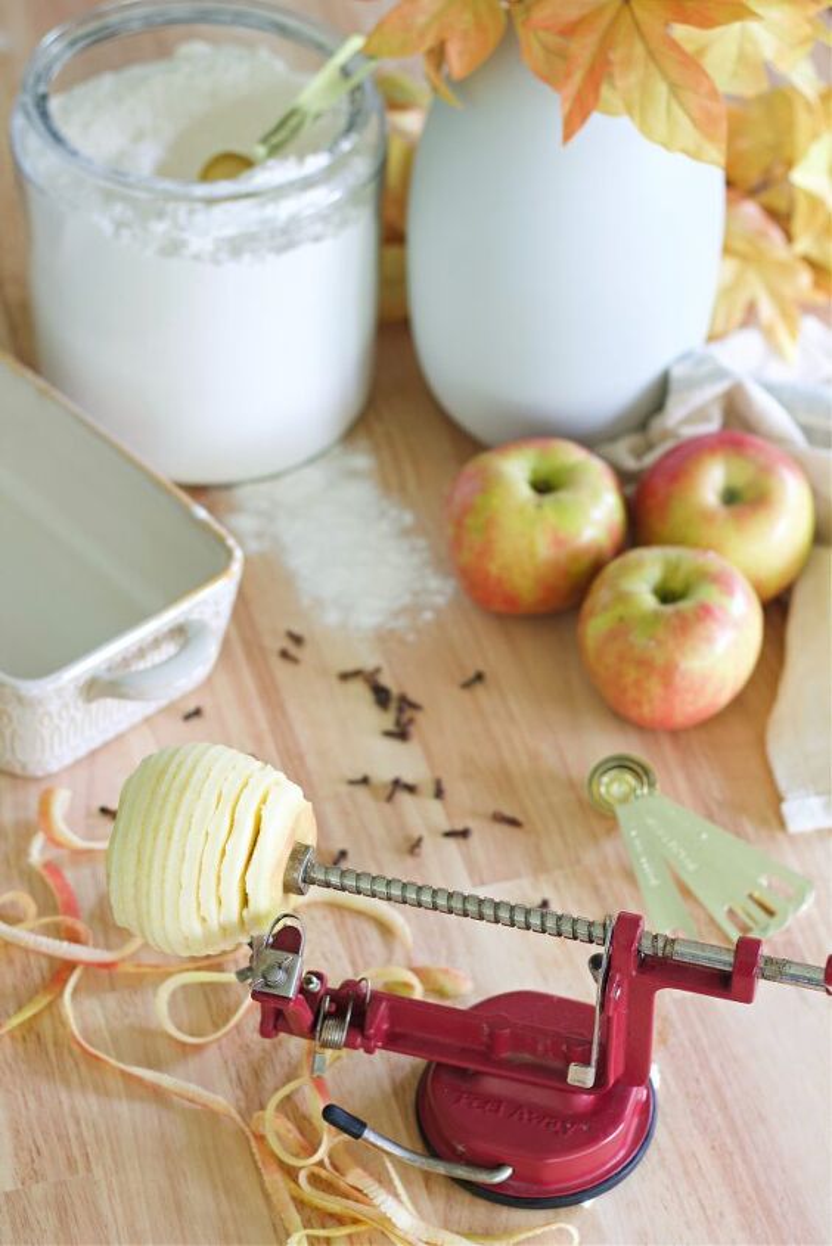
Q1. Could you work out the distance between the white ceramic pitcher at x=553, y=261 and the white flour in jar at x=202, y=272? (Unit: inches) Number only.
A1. 5.9

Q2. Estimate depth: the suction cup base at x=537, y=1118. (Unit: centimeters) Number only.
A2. 98.6

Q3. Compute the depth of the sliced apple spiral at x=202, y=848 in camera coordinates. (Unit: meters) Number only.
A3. 0.932

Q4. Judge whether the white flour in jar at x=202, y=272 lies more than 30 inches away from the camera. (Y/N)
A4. Y

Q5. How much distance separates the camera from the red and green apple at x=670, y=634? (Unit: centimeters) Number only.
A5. 110.8

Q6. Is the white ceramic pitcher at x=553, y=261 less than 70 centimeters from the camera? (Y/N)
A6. N

